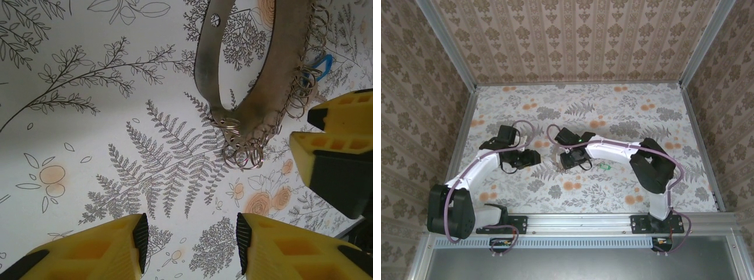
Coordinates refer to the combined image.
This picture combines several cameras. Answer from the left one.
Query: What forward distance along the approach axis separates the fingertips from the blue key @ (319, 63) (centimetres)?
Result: around 17.7 cm
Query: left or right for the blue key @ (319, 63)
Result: right
